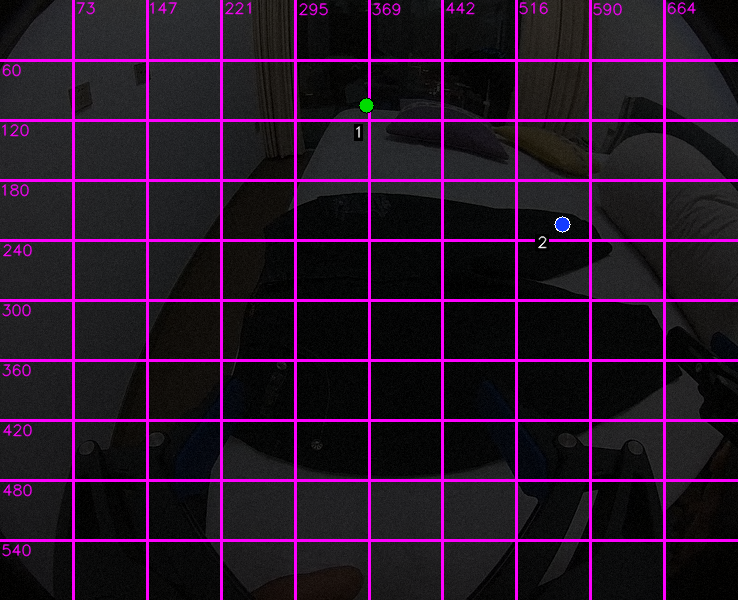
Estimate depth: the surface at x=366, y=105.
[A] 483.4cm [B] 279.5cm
B
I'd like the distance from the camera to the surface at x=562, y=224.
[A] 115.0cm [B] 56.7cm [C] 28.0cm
B
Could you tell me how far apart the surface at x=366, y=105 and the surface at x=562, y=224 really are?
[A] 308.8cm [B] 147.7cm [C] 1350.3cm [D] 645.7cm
A
